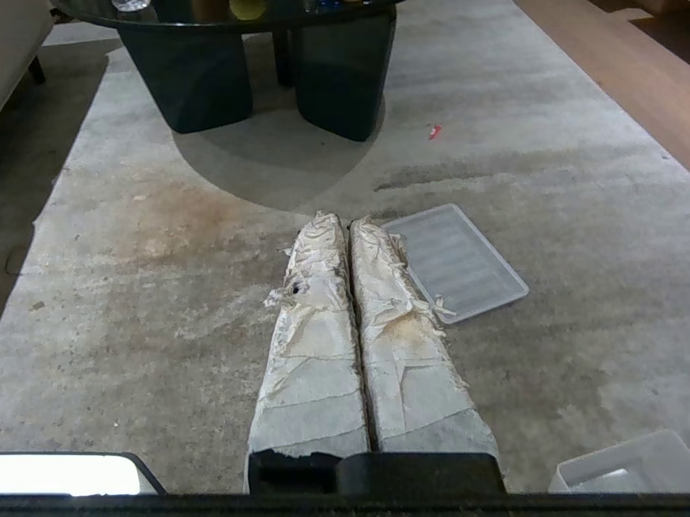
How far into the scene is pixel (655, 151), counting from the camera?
1.21 meters from the camera.
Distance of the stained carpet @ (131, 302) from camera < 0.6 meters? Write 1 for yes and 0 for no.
0
